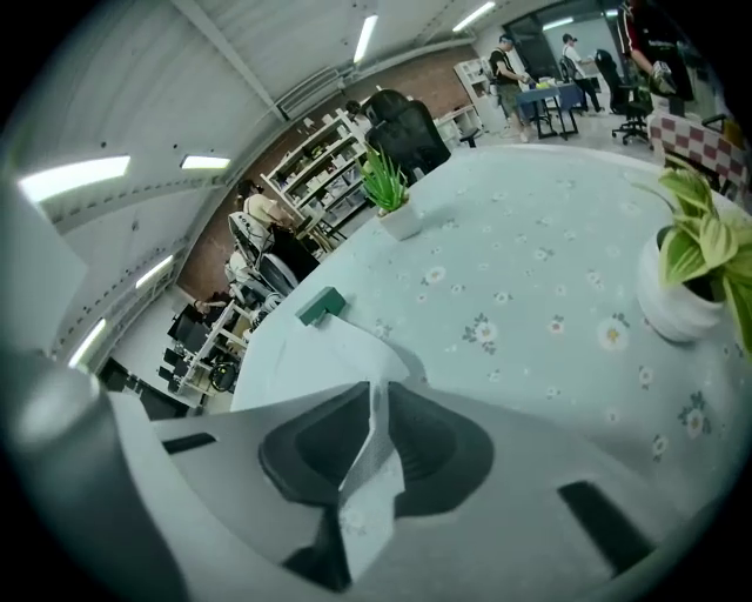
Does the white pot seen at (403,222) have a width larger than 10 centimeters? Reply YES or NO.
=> NO.
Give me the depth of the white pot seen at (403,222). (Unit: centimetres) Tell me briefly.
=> In this image, the depth of the white pot seen at (403,222) is roughly 23.0 centimeters.
